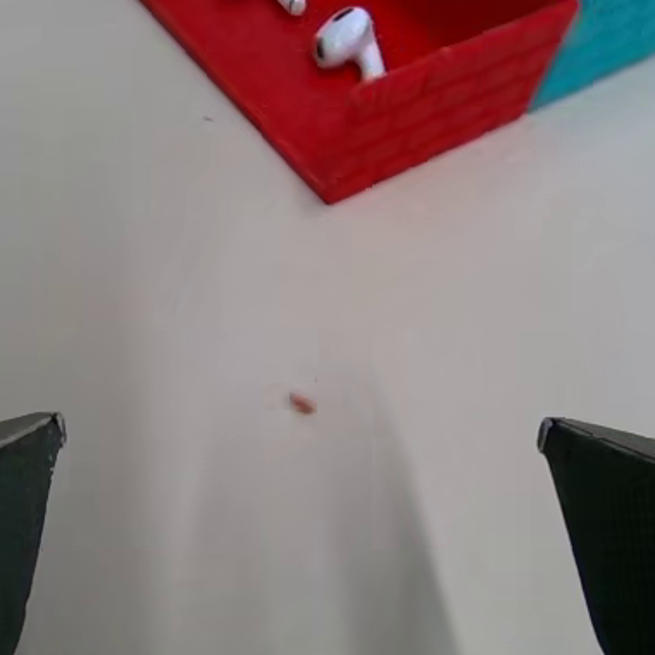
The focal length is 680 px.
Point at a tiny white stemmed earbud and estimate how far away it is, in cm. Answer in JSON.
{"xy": [343, 38], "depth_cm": 19.7}
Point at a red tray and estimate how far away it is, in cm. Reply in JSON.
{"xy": [466, 57], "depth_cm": 16.7}
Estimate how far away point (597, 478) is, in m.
0.09
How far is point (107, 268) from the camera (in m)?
0.17
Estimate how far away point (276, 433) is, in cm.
15.0
